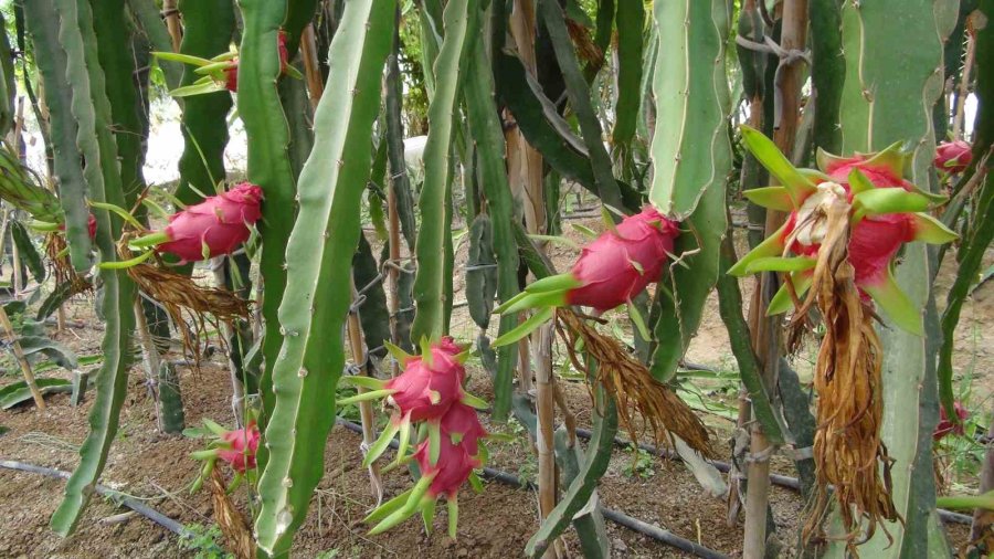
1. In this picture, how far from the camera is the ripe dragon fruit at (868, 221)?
Its depth is about 22.9 in.
